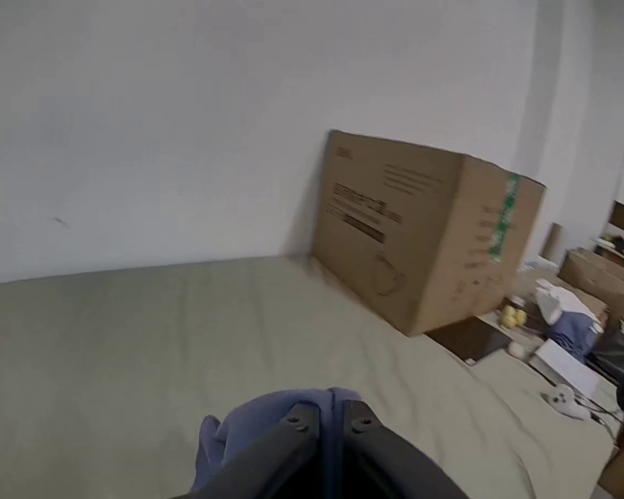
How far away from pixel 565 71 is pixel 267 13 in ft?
6.816

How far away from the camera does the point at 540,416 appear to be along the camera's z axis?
1.648 ft

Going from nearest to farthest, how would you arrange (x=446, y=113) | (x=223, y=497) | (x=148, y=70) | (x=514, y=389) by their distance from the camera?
(x=223, y=497) < (x=514, y=389) < (x=148, y=70) < (x=446, y=113)

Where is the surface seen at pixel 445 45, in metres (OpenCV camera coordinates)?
(0.602, -0.977, 1.155)

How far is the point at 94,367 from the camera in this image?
49.4cm

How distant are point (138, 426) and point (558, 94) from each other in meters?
2.619

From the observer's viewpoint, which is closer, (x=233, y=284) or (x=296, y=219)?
(x=233, y=284)

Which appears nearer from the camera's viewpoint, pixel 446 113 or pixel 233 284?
pixel 233 284

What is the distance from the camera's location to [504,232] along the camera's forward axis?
0.798 m

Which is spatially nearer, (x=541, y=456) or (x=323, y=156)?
(x=541, y=456)

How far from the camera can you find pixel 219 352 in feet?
2.020

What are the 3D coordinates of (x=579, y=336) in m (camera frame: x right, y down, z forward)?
(0.913, 0.285, 0.756)

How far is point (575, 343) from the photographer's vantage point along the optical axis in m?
0.748

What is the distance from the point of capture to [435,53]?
3.779 ft

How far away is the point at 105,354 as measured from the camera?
53.6 cm

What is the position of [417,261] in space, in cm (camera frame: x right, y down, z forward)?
(26.8, 3.0, 75.4)

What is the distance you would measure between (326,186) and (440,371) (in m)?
0.761

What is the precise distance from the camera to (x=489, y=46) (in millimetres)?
1276

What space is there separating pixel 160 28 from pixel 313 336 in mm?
983

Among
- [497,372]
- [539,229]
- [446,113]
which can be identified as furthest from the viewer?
[539,229]

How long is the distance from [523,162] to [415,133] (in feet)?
3.542

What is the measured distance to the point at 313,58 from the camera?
3.118ft

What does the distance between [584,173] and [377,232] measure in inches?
98.29
